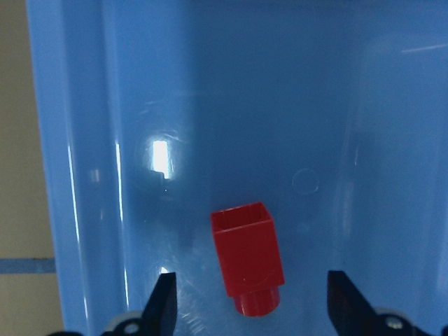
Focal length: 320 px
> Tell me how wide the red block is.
30 millimetres
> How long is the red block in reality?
59 millimetres
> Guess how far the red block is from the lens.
163 millimetres
